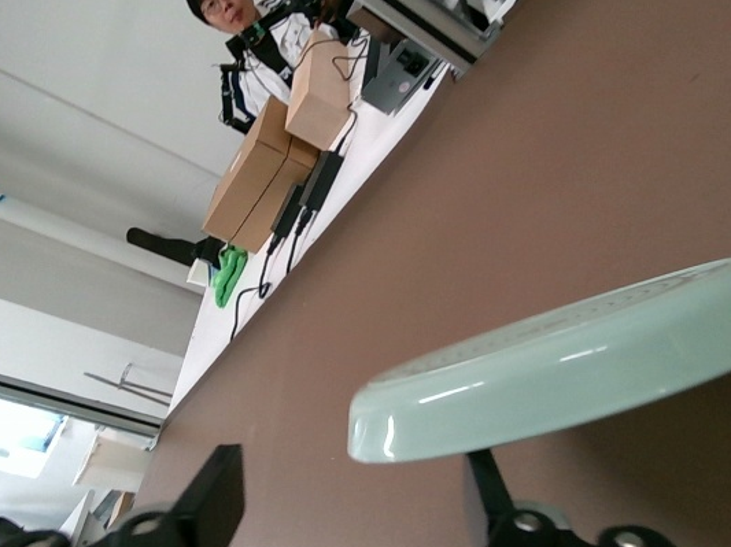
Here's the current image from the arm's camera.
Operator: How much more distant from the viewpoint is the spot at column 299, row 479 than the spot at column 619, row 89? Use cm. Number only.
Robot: 19.2
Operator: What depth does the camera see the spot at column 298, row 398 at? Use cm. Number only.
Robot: 64.9
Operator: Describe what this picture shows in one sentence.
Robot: A tilted view shows a pale green plate held by a black gripper over a brown surface, with cardboard boxes, black cables and a person in the background.
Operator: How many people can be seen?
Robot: There is one person in view.
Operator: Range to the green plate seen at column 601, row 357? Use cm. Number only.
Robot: 13.0
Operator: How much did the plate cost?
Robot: Can't tell from the photo.
